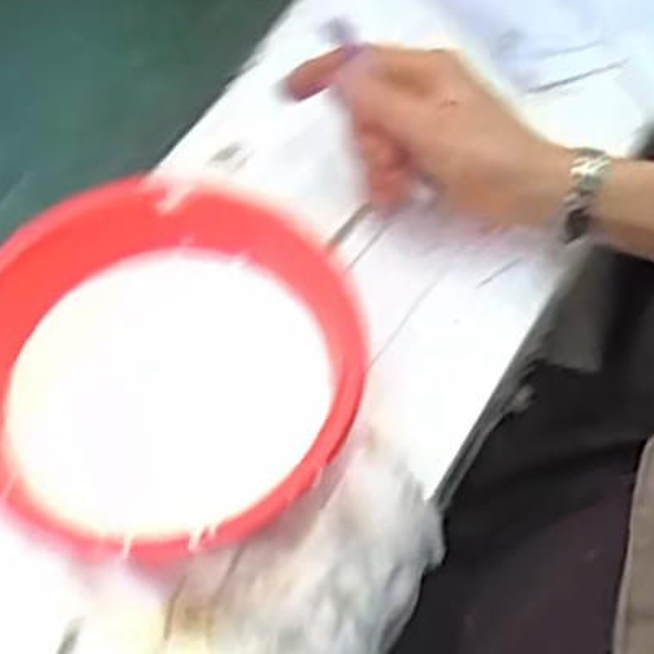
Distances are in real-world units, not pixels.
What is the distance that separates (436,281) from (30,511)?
0.850ft

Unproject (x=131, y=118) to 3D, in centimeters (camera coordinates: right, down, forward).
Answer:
(-13.8, -14.7, 72.5)

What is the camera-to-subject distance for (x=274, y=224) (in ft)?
1.795

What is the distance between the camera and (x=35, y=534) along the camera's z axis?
1.424 feet

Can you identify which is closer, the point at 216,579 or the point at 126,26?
the point at 216,579

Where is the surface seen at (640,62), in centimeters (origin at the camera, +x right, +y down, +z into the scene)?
(19.4, -16.4, 64.7)

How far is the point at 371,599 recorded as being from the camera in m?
0.489

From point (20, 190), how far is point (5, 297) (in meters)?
0.204

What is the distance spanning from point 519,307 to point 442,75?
0.130 metres

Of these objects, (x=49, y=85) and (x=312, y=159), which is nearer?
(x=312, y=159)

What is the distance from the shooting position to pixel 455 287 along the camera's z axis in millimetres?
573

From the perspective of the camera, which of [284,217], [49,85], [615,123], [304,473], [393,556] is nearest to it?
[304,473]

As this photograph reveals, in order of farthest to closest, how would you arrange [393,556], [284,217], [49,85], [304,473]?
1. [49,85]
2. [284,217]
3. [393,556]
4. [304,473]

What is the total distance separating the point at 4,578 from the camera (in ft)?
1.777

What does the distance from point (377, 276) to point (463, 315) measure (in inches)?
2.13

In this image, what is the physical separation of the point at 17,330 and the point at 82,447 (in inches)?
2.69

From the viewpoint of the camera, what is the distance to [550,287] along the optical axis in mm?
568

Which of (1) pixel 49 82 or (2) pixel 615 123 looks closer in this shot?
(2) pixel 615 123

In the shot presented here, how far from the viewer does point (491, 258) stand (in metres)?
0.582

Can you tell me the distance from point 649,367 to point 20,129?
2.102 feet

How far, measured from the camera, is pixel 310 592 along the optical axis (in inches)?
18.85

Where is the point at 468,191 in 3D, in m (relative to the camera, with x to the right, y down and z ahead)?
(0.074, -0.071, 0.542)

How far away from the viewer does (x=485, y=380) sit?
541mm
